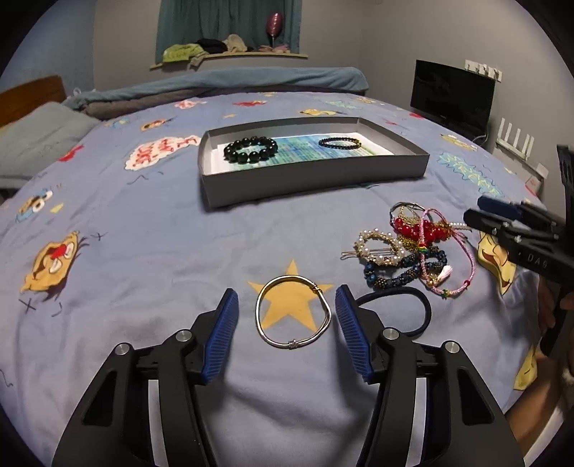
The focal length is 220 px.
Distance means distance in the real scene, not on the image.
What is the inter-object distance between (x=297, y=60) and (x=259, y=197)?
8.049ft

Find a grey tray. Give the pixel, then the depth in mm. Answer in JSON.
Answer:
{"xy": [312, 179], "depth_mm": 220}

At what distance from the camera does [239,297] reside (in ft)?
0.441

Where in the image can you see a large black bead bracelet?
(251, 149)

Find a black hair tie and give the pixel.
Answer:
(412, 309)

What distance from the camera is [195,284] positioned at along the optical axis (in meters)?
0.140

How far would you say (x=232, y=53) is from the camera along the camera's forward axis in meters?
1.580

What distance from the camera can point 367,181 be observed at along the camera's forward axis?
0.244m

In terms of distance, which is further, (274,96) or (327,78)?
(327,78)

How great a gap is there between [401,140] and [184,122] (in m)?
0.539

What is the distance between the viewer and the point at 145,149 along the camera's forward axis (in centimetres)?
34.5

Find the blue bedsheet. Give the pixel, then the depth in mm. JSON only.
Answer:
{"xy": [143, 273], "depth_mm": 141}

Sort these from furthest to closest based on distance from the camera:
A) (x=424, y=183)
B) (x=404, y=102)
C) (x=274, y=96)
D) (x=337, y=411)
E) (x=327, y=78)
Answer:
(x=404, y=102) → (x=327, y=78) → (x=274, y=96) → (x=424, y=183) → (x=337, y=411)

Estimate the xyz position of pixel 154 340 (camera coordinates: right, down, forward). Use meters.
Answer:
(-0.079, 0.061, 0.104)

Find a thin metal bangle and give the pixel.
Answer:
(293, 312)

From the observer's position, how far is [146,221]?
0.193m

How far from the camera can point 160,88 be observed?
0.802 metres

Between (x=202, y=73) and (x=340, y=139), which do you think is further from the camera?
(x=202, y=73)

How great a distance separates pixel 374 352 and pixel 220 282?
0.353ft

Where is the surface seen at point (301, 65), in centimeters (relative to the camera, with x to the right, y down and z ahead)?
(15.7, -186.2, 186.2)

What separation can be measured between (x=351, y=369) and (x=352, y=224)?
120 mm

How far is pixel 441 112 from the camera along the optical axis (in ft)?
3.712
